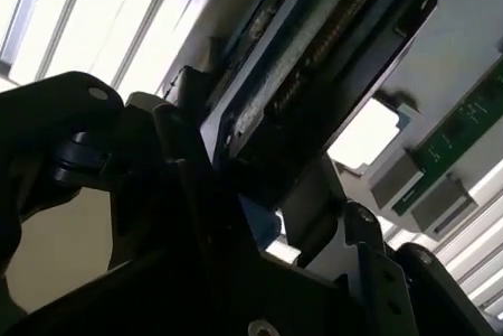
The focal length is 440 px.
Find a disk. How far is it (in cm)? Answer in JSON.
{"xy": [321, 33], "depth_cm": 10.9}
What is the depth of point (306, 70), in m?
0.112
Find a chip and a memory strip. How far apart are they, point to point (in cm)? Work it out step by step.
Chip: pixel (366, 137), depth ≈ 25.8 cm
Memory strip: pixel (483, 105), depth ≈ 24.5 cm
Offset in the image plane ≈ 6.4 cm
Depth offset = 25.8 − 24.5 = 1.3 cm
Total distance = √(offset in the image plane² + depth offset²) = √(6.4² + 1.3²) = 6.5 cm
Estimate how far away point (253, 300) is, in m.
0.072
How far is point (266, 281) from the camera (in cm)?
7.7
